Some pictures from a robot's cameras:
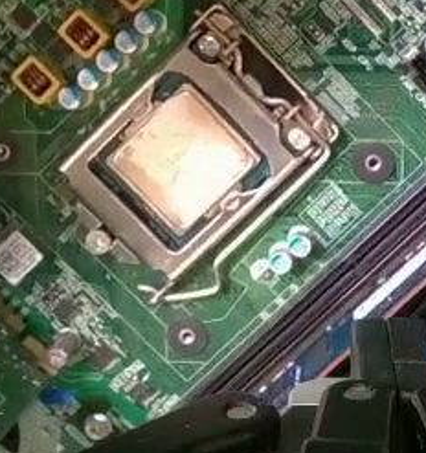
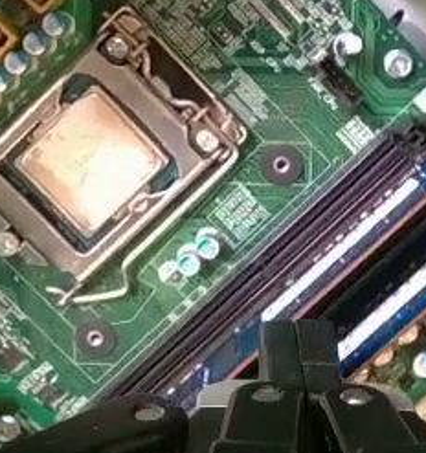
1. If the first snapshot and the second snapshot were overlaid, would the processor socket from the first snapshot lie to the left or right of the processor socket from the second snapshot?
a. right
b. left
a
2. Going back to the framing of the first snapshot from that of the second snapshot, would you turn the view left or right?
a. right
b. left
b
